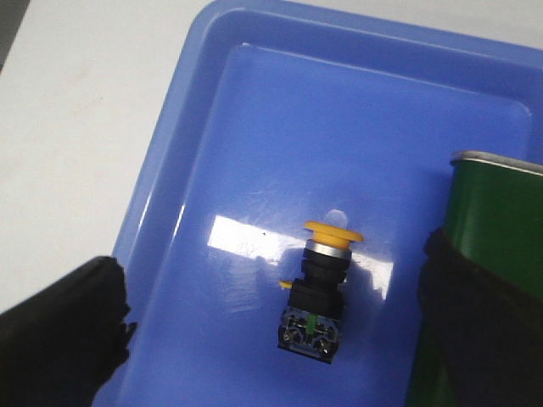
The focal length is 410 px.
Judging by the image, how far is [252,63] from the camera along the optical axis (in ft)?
1.02

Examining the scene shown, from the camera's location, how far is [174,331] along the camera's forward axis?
0.28 metres

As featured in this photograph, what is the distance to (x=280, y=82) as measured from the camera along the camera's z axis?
0.31 m

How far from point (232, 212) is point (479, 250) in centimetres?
15.7

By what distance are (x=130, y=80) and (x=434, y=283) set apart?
28.6 centimetres

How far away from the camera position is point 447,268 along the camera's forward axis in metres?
0.09

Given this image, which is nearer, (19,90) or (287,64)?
(287,64)

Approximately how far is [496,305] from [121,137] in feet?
0.94

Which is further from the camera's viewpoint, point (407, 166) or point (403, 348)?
point (407, 166)

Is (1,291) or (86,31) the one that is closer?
(1,291)

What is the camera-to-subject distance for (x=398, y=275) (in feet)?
0.89

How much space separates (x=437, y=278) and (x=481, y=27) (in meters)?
0.26

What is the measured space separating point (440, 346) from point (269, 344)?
196 millimetres

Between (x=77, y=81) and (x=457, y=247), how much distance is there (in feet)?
0.96

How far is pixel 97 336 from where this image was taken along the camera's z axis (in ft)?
0.29

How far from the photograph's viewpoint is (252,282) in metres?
0.28

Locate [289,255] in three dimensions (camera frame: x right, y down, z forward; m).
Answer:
(0.012, 0.048, 0.283)

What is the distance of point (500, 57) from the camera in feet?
0.86

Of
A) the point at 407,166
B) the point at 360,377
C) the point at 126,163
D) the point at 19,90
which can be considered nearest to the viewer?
the point at 360,377

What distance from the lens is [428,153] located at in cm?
28.5

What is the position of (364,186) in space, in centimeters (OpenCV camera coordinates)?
(6.3, 0.2, 28.6)

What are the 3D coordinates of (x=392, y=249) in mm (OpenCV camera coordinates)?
(80, 43, 276)

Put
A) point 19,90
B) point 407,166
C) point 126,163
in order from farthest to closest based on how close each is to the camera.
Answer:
point 19,90, point 126,163, point 407,166
